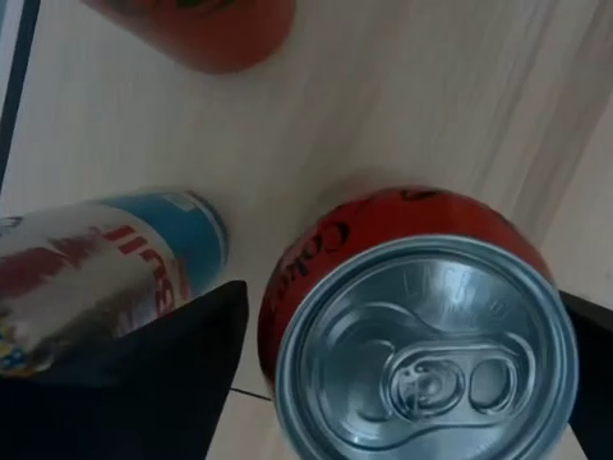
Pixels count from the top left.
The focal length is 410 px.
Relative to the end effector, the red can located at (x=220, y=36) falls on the left.
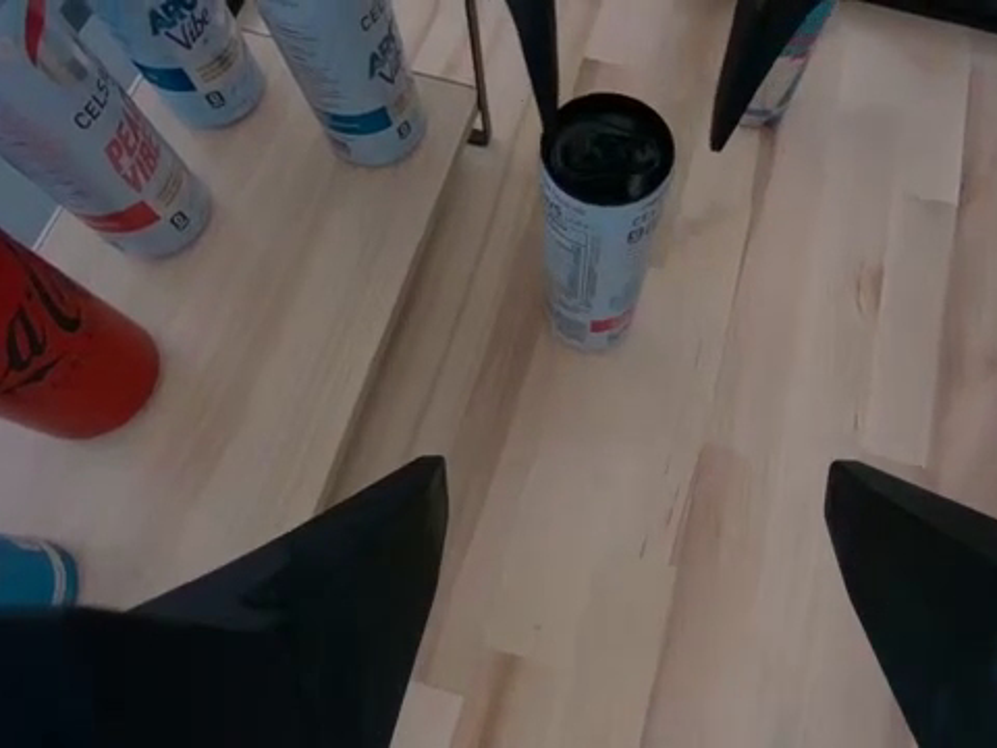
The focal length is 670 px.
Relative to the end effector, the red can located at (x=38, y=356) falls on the left.
